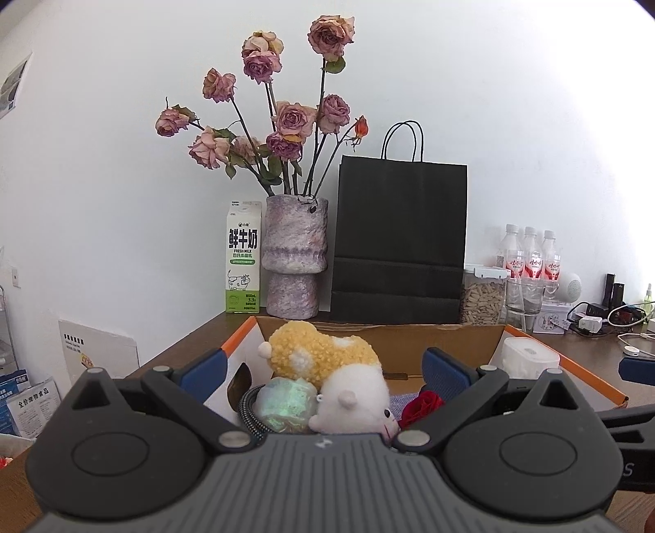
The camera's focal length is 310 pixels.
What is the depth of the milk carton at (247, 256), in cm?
63.8
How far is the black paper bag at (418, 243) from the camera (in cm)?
58.9
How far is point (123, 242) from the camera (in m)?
0.727
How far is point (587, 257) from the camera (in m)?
0.612
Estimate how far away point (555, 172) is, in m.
0.598
